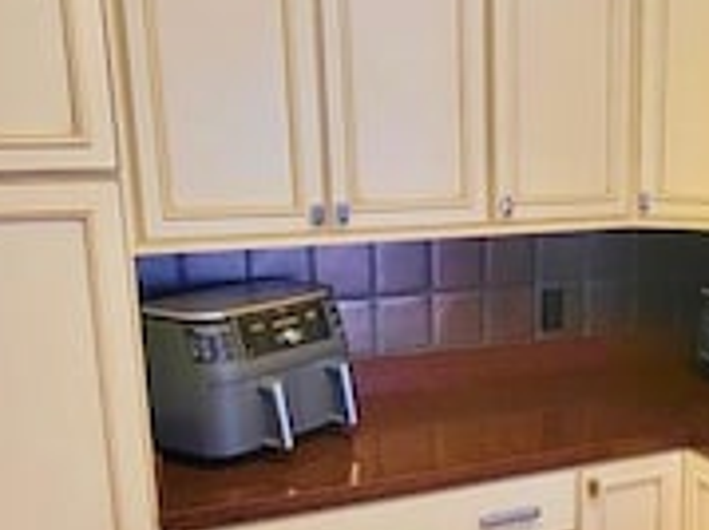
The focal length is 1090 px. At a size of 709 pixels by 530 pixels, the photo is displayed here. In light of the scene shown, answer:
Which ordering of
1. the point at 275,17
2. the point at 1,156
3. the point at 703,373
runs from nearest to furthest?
the point at 1,156 → the point at 275,17 → the point at 703,373

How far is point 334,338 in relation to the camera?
2187 mm

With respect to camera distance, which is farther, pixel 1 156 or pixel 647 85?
pixel 647 85

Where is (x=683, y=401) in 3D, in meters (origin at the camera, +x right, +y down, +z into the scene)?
(0.74, 0.30, 2.35)

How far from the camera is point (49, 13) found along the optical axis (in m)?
1.70

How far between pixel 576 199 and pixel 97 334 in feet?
3.18

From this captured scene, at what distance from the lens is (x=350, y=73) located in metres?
2.07

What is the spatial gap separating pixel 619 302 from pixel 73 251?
147 centimetres

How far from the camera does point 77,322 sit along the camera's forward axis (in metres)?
1.78

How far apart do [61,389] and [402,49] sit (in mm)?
848

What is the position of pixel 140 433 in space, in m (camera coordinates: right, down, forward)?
(-0.32, 0.27, 1.83)

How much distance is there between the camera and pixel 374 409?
2.42 metres

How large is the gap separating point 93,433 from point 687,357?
152cm

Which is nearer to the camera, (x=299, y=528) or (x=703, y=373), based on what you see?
(x=299, y=528)

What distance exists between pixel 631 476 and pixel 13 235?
117 centimetres

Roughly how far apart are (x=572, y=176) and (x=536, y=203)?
9cm

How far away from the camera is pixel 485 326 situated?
2658 millimetres

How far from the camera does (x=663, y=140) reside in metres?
2.20

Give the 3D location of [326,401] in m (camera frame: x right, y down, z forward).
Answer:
(-0.04, 0.27, 2.19)

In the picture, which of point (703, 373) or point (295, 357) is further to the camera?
point (703, 373)

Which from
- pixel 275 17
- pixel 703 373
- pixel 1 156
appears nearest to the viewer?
pixel 1 156

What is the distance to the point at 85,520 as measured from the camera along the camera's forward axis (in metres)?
1.83

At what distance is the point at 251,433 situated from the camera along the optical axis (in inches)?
81.9
